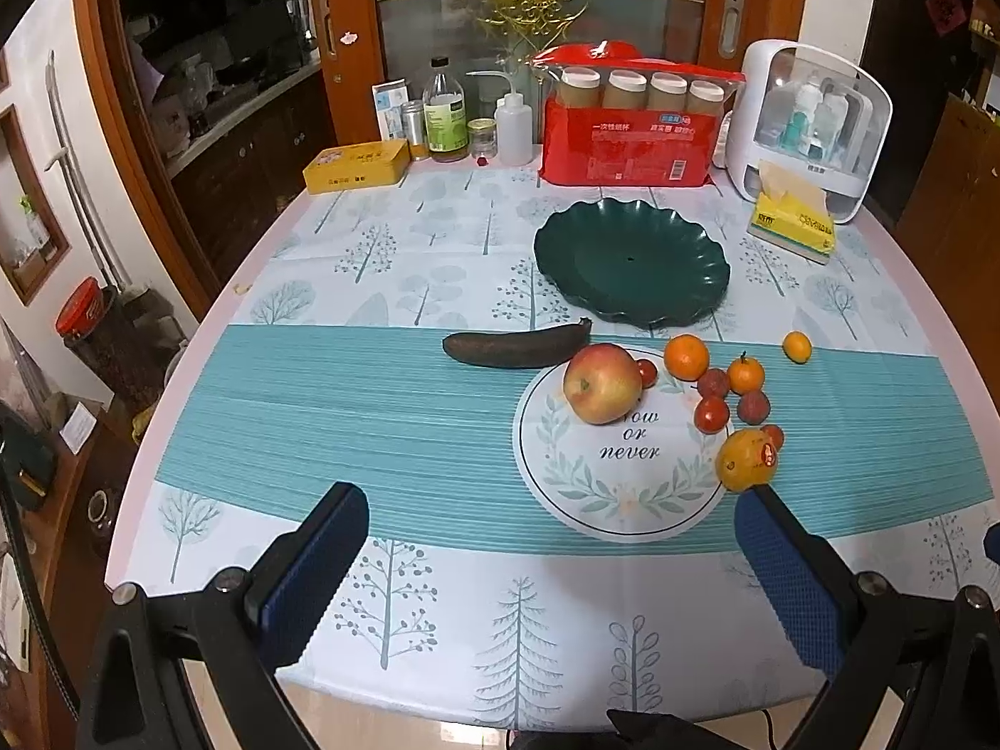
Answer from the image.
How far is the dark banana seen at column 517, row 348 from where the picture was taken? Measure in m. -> The depth is 0.407 m.
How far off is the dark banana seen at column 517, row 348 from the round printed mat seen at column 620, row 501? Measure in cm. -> That's roughly 16.7 cm.
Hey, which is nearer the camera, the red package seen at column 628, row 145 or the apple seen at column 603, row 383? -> The apple is the nearer one.
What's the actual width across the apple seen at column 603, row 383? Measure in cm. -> Around 6.7 cm, I'd say.
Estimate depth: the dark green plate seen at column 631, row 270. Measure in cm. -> Roughly 51.6 cm.
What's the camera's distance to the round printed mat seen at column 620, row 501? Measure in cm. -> Depth: 34.2 cm.
